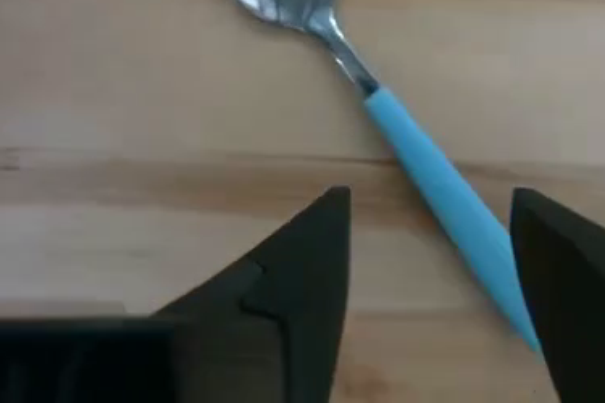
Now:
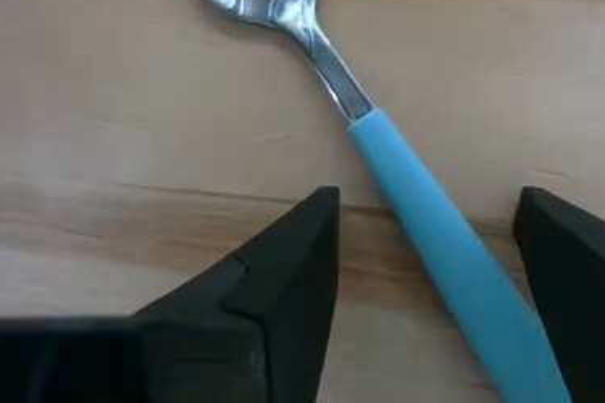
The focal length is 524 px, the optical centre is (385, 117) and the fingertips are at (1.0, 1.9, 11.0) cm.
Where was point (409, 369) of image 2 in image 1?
[416, 273]
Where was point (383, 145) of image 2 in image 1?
[388, 115]
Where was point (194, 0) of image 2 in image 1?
[237, 12]
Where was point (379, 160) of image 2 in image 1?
[387, 127]
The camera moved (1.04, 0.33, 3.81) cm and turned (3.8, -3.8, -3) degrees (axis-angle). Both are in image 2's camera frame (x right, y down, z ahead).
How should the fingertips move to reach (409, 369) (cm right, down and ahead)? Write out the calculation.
Match in image 1: (416, 273)
Lens distortion: small
With the camera's turn undone = (416, 273) rotated by (-3.8, 3.8, 3) degrees = (443, 315)
Shift in y = 315 − 369 = -54 px
Pixels from centre = 315 − 117 = 198 px
Depth = (focal length × move down − pixels from centre × move ahead) / shift = (524 × 0.33 − 198 × 3.81) / (-54) = (172.92 − 754.38) / (-54) = -581.46 / (-54) = 10.8 cm
Right of the camera = (x − centre x) × depth / focal length = (409 − 385) × 10.8 / 524 = 0.5 cm
Down from the camera = (y − centre y) × depth / focal length = (369 − 117) × 10.8 / 524 = 5.2 cm
Offset = (right, down, depth) − fingertips = (0.5, 5.2, 10.8) − (1.0, 1.9, 11.0) = (-0.5, 3.3, -0.2) cm
Between the fingers? no
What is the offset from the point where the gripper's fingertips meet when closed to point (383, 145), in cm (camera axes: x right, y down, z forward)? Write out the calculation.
Match in image 1: (388, 115)
Lens distortion: small
With the camera's turn undone = (388, 115) rotated by (-3.8, 3.8, 3) degrees = (422, 151)
Shift in x = 422 − 383 = 39 px
Pixels from centre = 422 − 385 = 37 px
Depth = (focal length × move right − pixels from centre × move ahead) / shift = (524 × 1.04 − 37 × 3.81) / 39 = (544.96 − 140.97) / 39 = 403.99 / 39 = 10.4 cm
Right of the camera = (x − centre x) × depth / focal length = (383 − 385) × 10.4 / 524 = 0.0 cm
Down from the camera = (y − centre y) × depth / focal length = (145 − 117) × 10.4 / 524 = 0.6 cm
Offset = (right, down, depth) − fingertips = (0.0, 0.6, 10.4) − (1.0, 1.9, 11.0) = (-1.0, -1.3, -0.6) cm
Between the fingers? maybe
